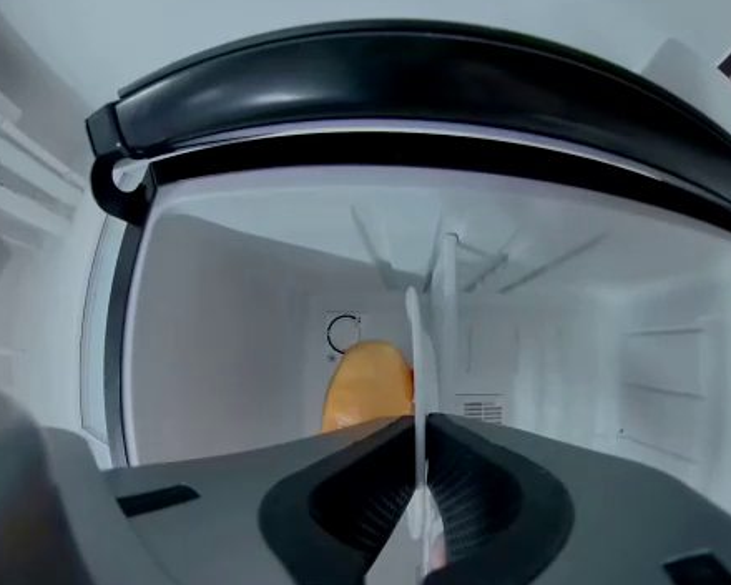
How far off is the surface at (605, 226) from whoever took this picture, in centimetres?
The camera is 8.6 cm from the surface at (605, 226).

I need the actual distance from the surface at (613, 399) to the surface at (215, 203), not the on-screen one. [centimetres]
Around 40.3 cm.

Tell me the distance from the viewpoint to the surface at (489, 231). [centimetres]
11.3 cm, roughly.

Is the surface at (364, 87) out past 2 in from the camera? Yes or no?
yes

